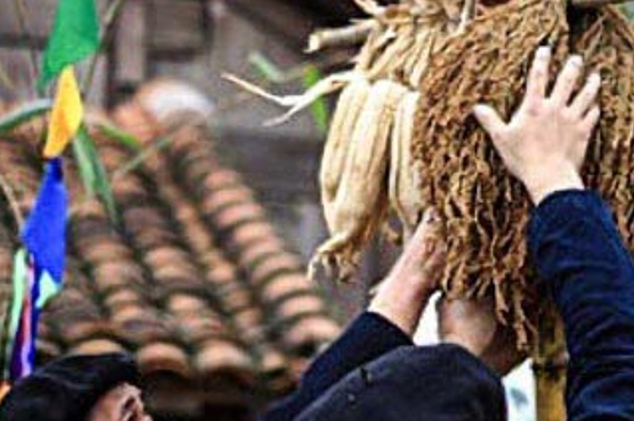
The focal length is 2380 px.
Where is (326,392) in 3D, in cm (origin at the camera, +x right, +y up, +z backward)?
(1, -19, -255)

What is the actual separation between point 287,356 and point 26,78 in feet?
6.22

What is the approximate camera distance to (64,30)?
4079mm

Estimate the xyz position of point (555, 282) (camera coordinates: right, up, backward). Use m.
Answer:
(0.26, -0.08, -2.56)

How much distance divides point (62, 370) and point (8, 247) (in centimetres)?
444

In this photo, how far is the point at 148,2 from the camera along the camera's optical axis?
8.38 metres

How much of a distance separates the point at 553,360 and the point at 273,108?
226 inches

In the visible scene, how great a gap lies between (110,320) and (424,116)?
433cm

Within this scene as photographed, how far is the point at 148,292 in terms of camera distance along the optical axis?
7354 millimetres

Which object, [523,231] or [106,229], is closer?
[523,231]

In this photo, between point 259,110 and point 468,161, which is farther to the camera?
point 259,110

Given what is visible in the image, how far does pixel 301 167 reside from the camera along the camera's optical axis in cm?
830

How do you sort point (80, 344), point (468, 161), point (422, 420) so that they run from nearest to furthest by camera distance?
point (422, 420)
point (468, 161)
point (80, 344)

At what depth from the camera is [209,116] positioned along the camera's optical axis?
7.71 metres

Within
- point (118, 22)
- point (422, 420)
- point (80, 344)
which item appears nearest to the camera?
point (422, 420)

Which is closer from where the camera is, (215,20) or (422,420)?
(422,420)

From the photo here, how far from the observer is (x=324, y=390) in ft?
9.01

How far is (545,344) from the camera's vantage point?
9.13 feet

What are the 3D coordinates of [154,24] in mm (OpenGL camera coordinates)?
(-569, 650, -8387)

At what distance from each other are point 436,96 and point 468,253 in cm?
20

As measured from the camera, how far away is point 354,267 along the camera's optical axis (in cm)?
305

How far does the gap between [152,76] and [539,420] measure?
567 cm

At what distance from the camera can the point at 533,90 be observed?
2.69 meters
